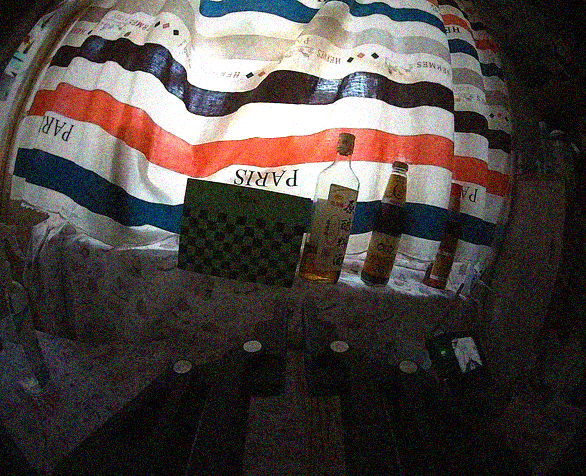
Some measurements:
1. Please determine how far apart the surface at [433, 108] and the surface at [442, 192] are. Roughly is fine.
173 mm
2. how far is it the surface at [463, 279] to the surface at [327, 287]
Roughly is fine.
398 mm
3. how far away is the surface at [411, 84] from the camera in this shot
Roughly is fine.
338 mm
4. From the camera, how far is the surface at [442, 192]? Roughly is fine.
350 mm
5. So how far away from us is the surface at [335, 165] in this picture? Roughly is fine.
353 mm
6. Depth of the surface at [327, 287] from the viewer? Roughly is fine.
359 mm
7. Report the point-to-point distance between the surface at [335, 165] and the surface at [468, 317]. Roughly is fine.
495 mm
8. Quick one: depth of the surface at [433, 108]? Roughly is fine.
317 mm
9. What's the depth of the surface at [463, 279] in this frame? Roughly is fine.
452 mm
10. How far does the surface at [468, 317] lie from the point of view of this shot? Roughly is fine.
419 mm
